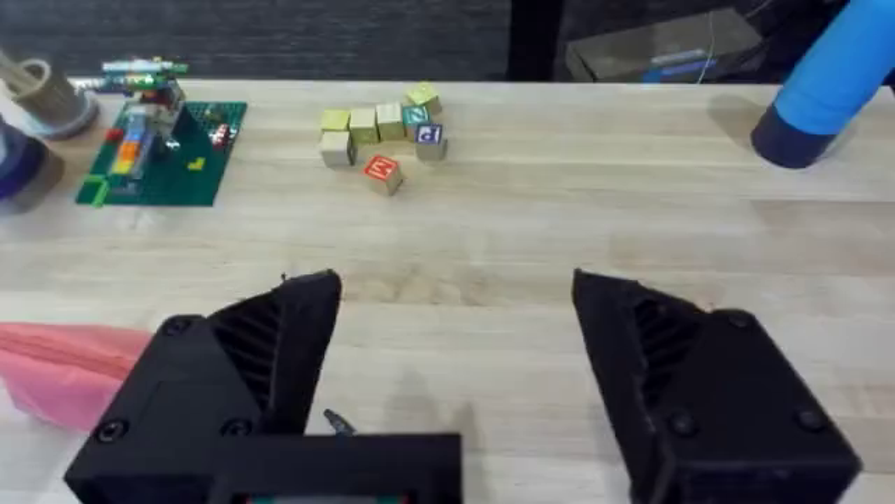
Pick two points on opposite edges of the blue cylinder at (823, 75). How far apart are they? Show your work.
Physical span ≈ 7.4 cm
Edges: (801, 56), (861, 107)
Apparent span = sqrt((861 - 801)^2 + (107 - 56)^2) = 79 px
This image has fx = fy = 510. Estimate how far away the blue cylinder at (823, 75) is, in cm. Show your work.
Depth = focal length * physical span / apparent span = 510 * 7.4 / 79 = 47.8 cm
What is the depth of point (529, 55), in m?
1.592
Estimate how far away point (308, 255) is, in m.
0.542
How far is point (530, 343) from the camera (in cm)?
48.4
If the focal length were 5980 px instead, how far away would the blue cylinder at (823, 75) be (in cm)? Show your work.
Depth = focal length * physical span / apparent span = 5980 * 7.4 / 79 = 560.2 cm
